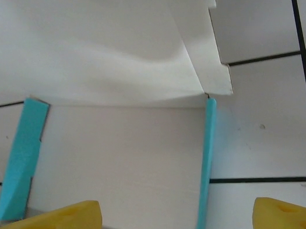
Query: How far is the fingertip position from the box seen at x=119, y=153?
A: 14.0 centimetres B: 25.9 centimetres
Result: A
